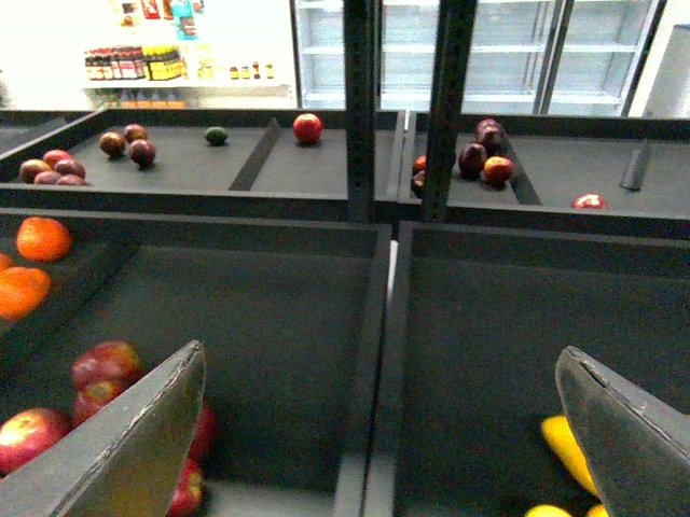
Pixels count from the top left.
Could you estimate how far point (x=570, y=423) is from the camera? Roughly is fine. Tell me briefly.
By my estimate, point (x=570, y=423) is 10 centimetres from the camera.

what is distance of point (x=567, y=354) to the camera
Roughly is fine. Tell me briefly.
Looking through the camera, point (x=567, y=354) is about 10 centimetres away.

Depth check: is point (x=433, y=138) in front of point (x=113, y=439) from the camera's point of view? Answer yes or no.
no

